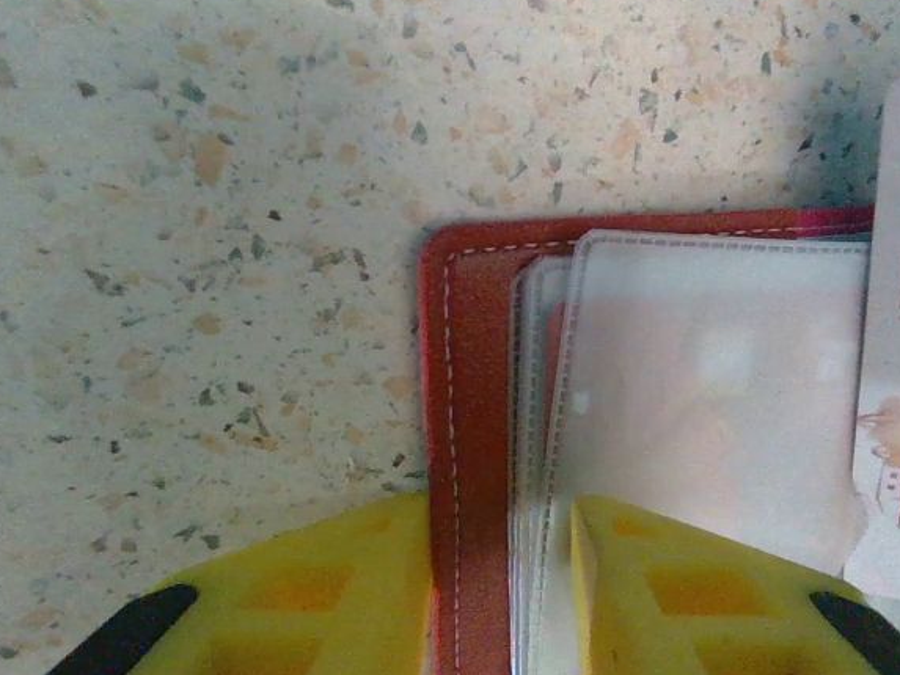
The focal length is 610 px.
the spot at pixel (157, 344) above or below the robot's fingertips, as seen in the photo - above
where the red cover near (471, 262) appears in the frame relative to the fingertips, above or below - above
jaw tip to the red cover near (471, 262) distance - 4 centimeters
